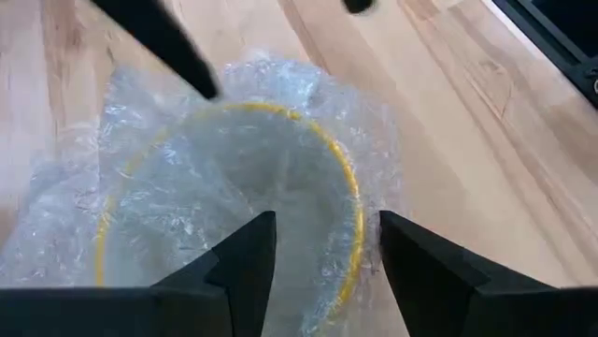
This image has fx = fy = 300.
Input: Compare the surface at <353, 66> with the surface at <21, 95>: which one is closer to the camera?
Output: the surface at <353, 66>
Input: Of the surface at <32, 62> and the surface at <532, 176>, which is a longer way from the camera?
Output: the surface at <32, 62>
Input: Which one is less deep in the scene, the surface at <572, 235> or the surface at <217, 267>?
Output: the surface at <217, 267>
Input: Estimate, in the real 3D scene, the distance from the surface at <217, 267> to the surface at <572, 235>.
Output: about 19.9 centimetres
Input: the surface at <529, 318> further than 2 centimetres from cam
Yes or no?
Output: yes
